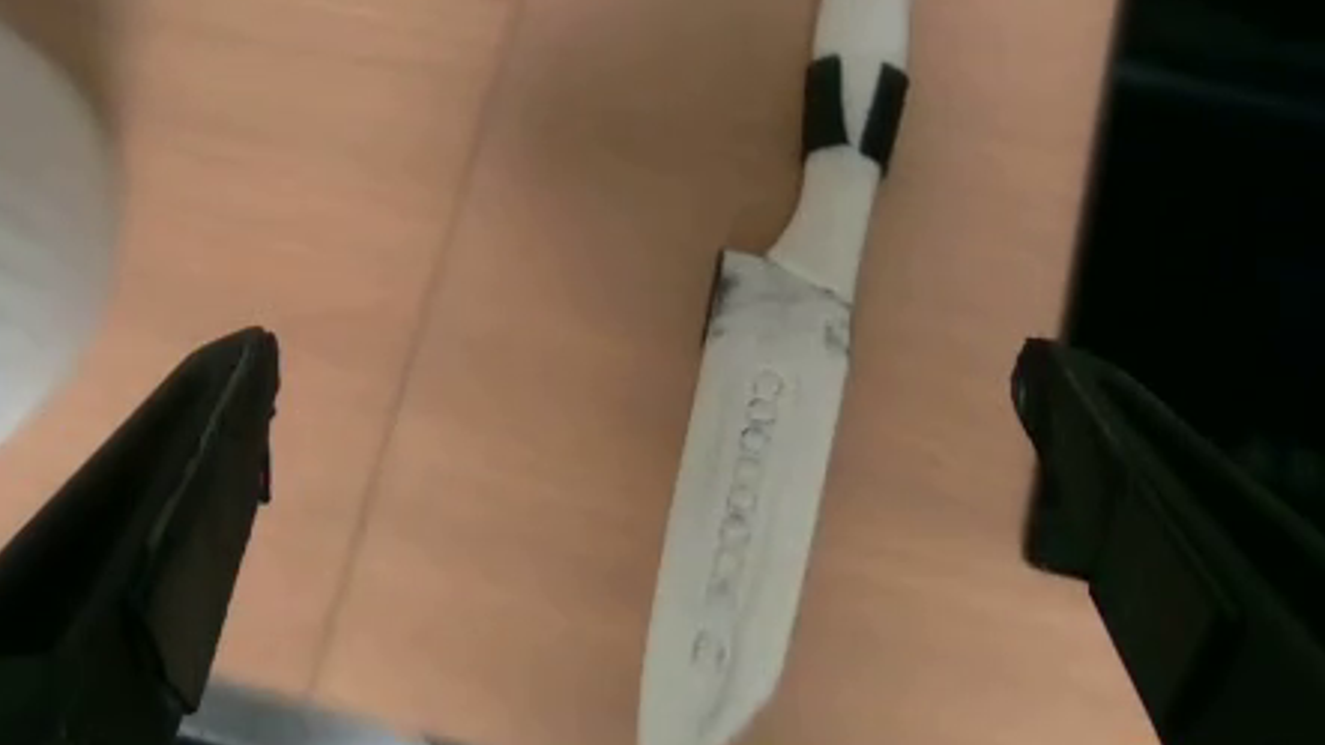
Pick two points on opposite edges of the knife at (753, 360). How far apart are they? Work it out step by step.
True size ≈ 4.5 cm
Opposite edges: (704, 350), (844, 379)
Size in the image = √((844 − 704)² + (379 − 350)²) = 143 px
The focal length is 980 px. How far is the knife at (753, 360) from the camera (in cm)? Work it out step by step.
Distance from the camera = focal length × true size / size in the image = 980 × 4.5 / 143 = 30.8 cm
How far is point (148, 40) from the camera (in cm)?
35.9
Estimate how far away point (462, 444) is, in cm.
32.3
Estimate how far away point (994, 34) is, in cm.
34.3
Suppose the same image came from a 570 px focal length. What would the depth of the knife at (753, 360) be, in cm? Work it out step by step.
Distance from the camera = focal length × true size / size in the image = 570 × 4.5 / 143 = 17.9 cm
